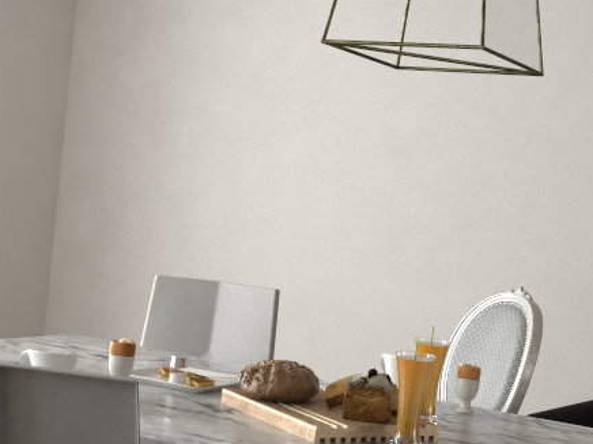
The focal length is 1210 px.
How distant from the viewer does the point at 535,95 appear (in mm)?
4873

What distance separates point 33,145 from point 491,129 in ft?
7.52

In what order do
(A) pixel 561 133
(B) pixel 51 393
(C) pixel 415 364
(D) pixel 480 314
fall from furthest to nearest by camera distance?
1. (A) pixel 561 133
2. (D) pixel 480 314
3. (C) pixel 415 364
4. (B) pixel 51 393

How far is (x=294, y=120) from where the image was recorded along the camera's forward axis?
5.45m

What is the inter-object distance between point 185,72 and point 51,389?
4.28 meters

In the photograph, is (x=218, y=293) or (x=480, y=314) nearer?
(x=480, y=314)

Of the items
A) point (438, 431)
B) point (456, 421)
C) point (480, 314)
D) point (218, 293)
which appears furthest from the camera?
point (218, 293)

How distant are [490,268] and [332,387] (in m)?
2.80

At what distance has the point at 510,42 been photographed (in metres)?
2.08

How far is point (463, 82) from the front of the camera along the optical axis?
198 inches

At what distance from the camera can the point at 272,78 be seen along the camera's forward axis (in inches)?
217

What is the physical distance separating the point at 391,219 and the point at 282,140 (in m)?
0.66

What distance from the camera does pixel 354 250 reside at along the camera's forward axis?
5269mm

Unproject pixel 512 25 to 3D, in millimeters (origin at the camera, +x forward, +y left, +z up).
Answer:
(2085, -375, 343)

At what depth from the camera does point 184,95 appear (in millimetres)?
5758

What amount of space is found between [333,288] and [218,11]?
4.68 ft

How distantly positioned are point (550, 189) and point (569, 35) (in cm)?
62

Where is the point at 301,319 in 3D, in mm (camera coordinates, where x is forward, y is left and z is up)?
(5388, -23, -438)

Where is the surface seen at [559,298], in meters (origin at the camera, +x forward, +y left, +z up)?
(4.79, -1.06, -0.31)

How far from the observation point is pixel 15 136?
5.83 meters

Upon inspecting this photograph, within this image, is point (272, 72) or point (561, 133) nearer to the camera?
point (561, 133)

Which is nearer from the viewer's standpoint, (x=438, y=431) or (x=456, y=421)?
(x=438, y=431)

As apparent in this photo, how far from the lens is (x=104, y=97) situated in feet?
19.7
